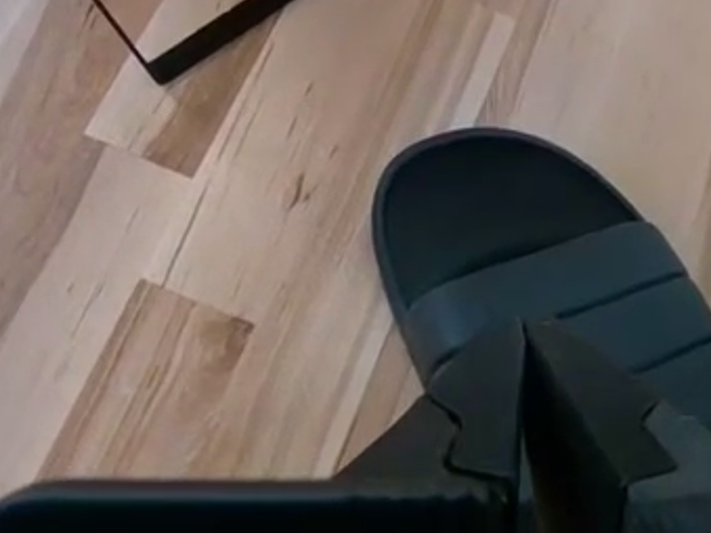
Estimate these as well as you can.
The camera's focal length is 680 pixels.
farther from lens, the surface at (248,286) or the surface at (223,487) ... The surface at (248,286)
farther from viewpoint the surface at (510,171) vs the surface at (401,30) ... The surface at (401,30)
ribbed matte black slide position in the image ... (527,265)
